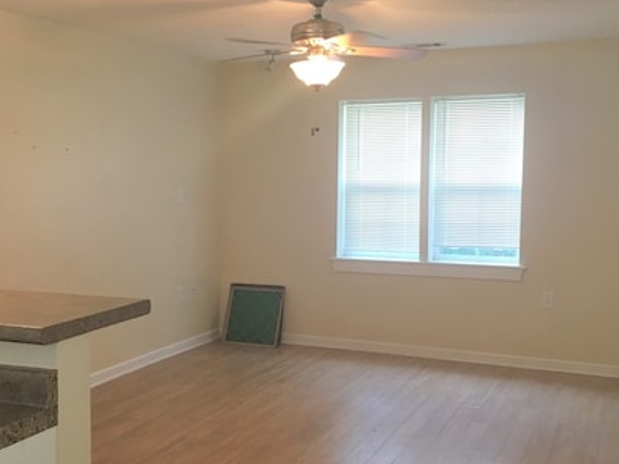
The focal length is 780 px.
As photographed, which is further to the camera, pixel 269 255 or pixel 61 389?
pixel 269 255

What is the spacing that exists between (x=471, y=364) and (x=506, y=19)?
255 cm

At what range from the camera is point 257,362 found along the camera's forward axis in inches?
231

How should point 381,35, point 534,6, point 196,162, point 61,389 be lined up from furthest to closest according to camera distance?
point 196,162 → point 381,35 → point 534,6 → point 61,389

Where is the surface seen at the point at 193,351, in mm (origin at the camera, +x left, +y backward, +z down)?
(923, -6144, 954)

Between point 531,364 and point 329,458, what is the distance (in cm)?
251

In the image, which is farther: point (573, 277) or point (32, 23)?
point (573, 277)

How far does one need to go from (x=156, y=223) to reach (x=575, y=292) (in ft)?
10.1

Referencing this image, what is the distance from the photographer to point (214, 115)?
6.54 metres

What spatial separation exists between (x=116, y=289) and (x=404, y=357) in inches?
89.5

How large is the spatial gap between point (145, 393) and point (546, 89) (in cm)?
349

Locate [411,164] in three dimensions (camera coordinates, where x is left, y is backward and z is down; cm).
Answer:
(-79, -615, -53)

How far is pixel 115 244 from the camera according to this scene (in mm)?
5295

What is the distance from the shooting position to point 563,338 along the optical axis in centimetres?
578

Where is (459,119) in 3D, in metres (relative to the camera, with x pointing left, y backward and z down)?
(-1.12, -5.99, -0.84)

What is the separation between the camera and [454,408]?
4789 mm

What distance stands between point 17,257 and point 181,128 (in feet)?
6.56

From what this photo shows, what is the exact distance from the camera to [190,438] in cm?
410

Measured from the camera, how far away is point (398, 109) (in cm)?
615

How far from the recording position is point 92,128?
16.5 feet

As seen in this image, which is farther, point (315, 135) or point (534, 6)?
point (315, 135)

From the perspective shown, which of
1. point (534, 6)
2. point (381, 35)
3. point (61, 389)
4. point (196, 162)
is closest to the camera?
point (61, 389)

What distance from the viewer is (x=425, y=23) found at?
4.85m
